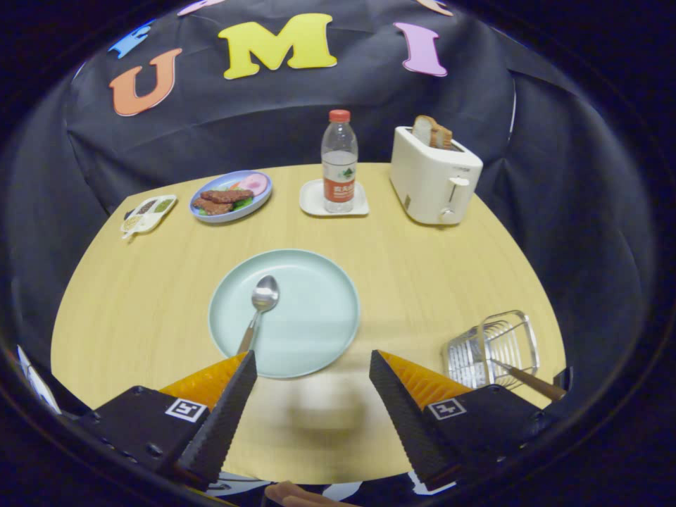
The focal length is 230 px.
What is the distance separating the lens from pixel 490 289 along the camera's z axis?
13.24 inches

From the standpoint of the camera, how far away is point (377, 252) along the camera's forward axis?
395mm

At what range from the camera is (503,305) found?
31.3 cm

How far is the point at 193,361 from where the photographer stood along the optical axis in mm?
235

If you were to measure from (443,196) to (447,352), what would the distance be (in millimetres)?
298

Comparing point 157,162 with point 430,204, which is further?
point 157,162

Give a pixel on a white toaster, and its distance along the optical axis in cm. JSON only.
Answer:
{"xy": [434, 176], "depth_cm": 34.6}

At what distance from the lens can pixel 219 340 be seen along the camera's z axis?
0.25m

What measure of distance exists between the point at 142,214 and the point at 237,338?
1.670 ft

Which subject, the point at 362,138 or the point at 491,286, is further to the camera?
the point at 362,138

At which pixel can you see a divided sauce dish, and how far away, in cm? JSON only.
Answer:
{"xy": [147, 213], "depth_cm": 44.5}

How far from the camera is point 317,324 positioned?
0.968ft

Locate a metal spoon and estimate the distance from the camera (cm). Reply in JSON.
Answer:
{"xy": [261, 303], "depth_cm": 30.6}

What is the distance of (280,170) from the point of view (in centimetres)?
60.4

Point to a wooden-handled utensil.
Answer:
(527,380)

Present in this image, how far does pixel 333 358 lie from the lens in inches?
9.65

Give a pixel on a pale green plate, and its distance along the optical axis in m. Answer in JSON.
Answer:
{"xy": [316, 331], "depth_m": 0.288}

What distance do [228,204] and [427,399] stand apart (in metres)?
0.51

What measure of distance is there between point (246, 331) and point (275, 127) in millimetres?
670

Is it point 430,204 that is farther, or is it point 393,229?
point 393,229

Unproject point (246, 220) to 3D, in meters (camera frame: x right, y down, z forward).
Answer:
(-0.195, -0.084, 0.454)

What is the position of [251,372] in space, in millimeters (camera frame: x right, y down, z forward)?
(-53, 88, 118)

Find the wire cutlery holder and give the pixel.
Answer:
[492,348]
